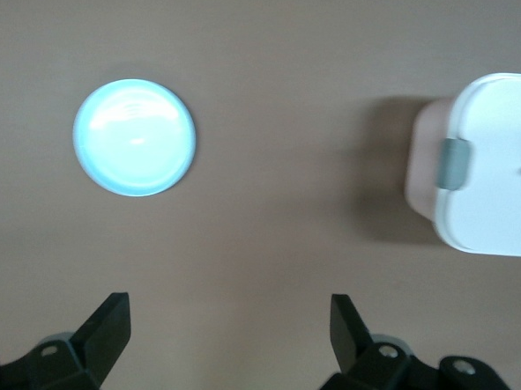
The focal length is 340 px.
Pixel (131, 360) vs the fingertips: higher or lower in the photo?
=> Pixel (131, 360) is lower in the photo.
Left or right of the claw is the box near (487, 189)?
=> Looks like right.
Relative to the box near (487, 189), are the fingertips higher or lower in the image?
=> In the image, the fingertips appear lower than the box near (487, 189).
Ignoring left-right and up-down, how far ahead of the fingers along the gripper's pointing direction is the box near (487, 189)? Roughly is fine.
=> Looks like 28 centimeters.
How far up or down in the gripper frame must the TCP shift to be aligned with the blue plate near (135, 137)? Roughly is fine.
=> The gripper should go 10 centimeters up.
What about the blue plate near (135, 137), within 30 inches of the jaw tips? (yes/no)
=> Yes.
